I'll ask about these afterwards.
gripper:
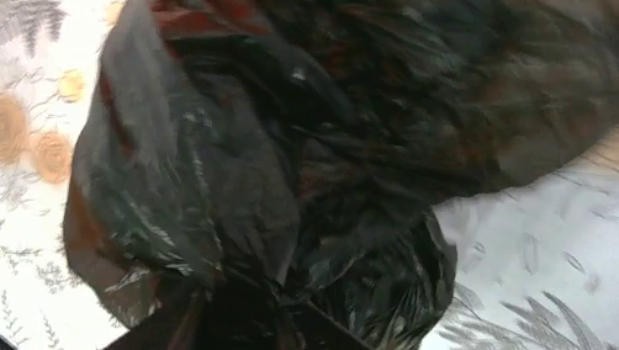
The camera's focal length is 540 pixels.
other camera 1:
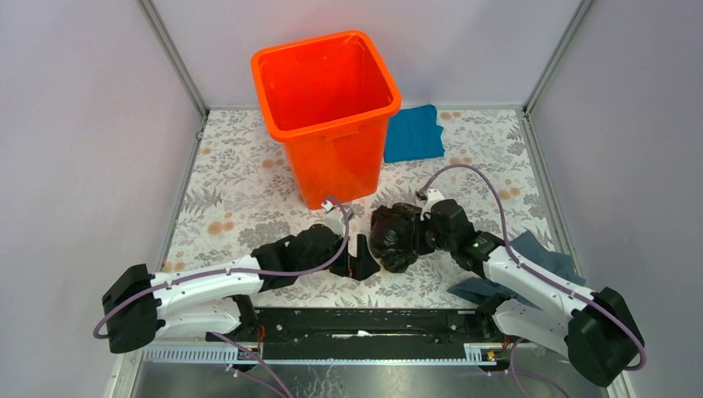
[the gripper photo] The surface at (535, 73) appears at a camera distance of 16.1 centimetres.
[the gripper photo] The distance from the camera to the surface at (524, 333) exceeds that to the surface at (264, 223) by 7.5 centimetres.
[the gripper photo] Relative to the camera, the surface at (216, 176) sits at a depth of 12.1 centimetres.
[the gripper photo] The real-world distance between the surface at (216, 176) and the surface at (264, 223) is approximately 1.5 centimetres.
